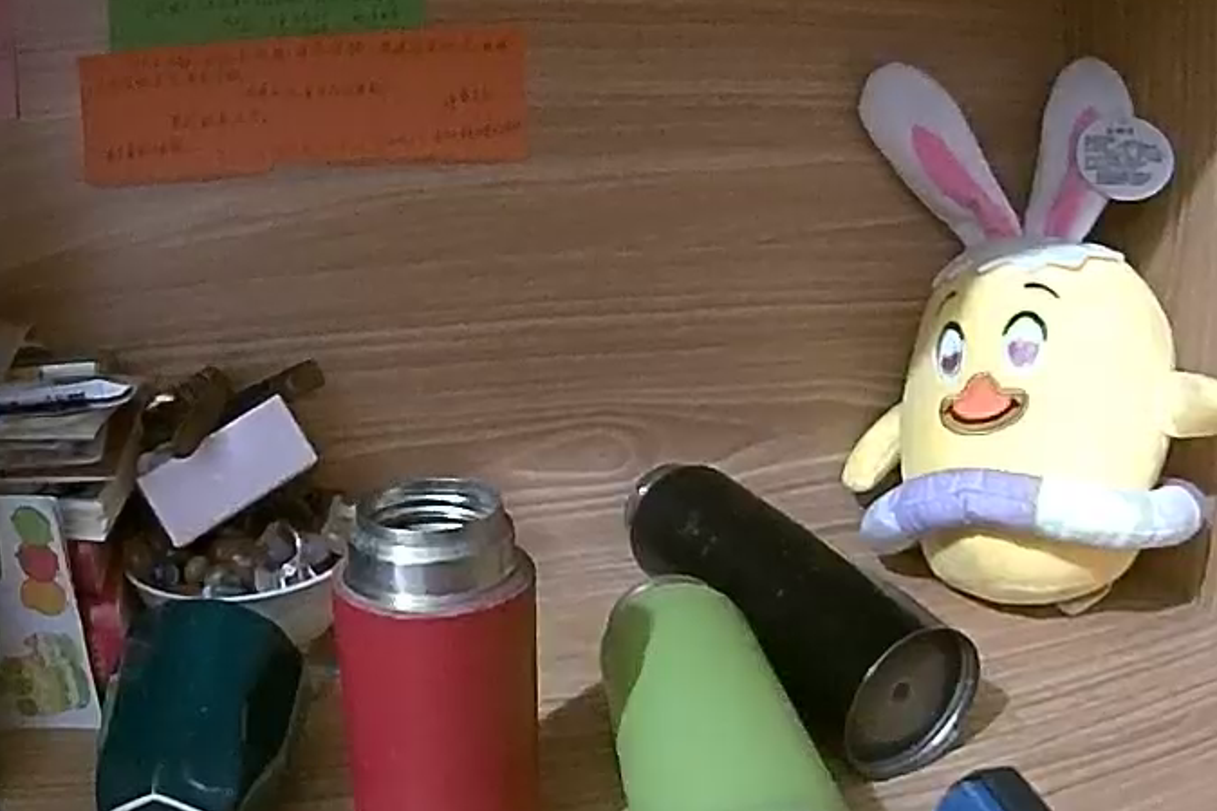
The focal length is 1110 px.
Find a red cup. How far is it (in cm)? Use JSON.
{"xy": [436, 694], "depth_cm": 31.7}
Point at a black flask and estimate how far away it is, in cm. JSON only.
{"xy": [802, 613], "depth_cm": 41.4}
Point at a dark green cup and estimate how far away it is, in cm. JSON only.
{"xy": [192, 750], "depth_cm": 33.9}
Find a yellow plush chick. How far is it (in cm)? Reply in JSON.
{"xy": [1040, 434], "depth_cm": 45.7}
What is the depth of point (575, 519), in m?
0.588
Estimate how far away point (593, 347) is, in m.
0.562
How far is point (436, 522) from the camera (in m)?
0.325
